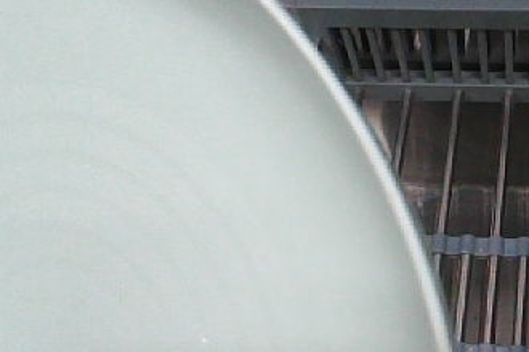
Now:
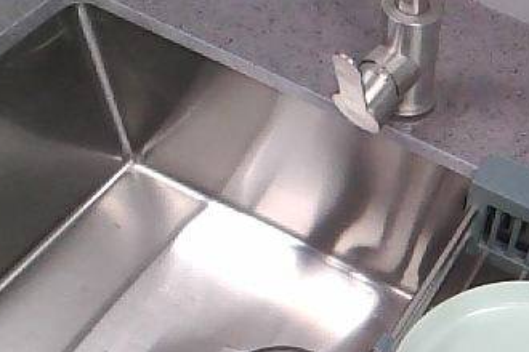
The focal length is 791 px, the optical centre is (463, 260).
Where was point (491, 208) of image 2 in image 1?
[333, 30]
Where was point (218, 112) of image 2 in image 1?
hidden
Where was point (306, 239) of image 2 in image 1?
hidden
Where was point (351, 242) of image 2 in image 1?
hidden
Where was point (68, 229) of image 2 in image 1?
out of view
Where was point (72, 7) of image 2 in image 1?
out of view
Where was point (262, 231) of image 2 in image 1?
hidden
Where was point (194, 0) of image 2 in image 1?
out of view
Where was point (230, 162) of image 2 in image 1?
hidden
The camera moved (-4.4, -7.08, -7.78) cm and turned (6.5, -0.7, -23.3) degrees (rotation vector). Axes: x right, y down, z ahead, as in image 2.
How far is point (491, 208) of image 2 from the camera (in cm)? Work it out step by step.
Same point in image 1: (333, 30)
Lens distortion: small
Corrected for the turn = (333, 30) rotated by (-6.5, 0.7, 23.3) degrees = (427, 93)
Disparity in y = 93 - 208 = -115 px
Pixels from centre = 93 - 260 = -167 px
Depth = (focal length * move down - pixels from centre * move ahead) / disparity = (791 * (-7.08) - (-167) * (-7.78)) / (-115) = (-5600.28 - 1299.26) / (-115) = -6899.54 / (-115) = 60.0 cm
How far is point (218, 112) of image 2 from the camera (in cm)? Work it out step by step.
Same point in image 1: hidden, so can't triangulate
Estimated depth ~ 68.7 cm
